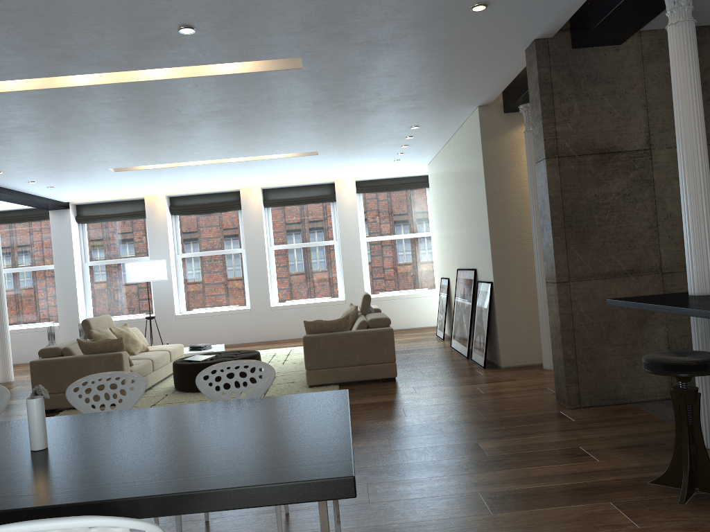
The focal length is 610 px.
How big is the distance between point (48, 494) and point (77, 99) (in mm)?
4600

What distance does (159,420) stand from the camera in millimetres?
2530

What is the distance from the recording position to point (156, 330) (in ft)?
38.9

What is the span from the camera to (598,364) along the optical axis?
4.95m

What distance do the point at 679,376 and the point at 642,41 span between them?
316cm

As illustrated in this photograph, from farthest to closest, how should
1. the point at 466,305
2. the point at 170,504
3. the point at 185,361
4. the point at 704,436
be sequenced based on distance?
the point at 466,305, the point at 185,361, the point at 704,436, the point at 170,504

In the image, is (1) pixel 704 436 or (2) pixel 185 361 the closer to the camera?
(1) pixel 704 436

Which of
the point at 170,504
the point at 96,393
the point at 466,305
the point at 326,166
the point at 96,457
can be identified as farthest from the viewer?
the point at 326,166

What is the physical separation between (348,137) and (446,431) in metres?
4.58

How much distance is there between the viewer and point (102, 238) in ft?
40.0

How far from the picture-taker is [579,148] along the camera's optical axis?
4.96 meters

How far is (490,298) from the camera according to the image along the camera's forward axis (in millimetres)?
7033

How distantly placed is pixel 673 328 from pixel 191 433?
4170 millimetres

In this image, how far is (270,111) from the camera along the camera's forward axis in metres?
6.46

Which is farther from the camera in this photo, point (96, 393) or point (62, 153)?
point (62, 153)

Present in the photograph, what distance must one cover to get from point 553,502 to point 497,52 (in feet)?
12.0

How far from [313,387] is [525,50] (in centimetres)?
398

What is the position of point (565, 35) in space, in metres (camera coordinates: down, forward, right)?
(-1.86, 4.96, 1.70)

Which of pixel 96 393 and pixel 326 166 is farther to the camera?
pixel 326 166

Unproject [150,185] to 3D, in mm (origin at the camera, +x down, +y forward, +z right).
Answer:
(-1382, 10521, -3494)

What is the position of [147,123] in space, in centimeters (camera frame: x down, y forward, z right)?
(-151, 650, -219)

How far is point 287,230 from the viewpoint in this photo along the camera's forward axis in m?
12.3

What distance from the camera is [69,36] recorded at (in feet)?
13.5
